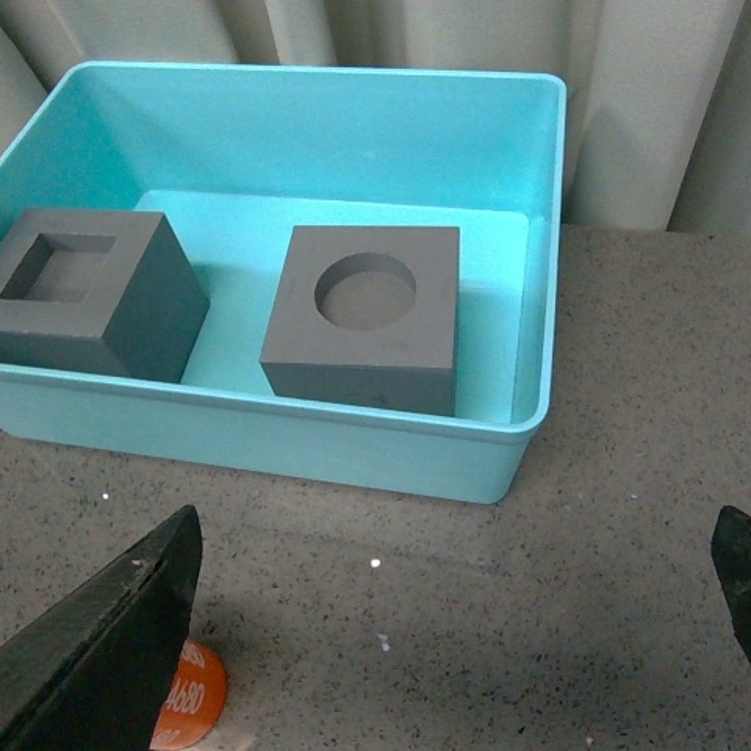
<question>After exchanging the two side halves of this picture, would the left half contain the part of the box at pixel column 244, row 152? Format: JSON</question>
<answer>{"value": "no"}</answer>
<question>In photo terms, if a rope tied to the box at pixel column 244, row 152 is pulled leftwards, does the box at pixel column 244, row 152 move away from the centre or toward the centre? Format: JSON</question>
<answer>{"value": "away from the centre"}</answer>
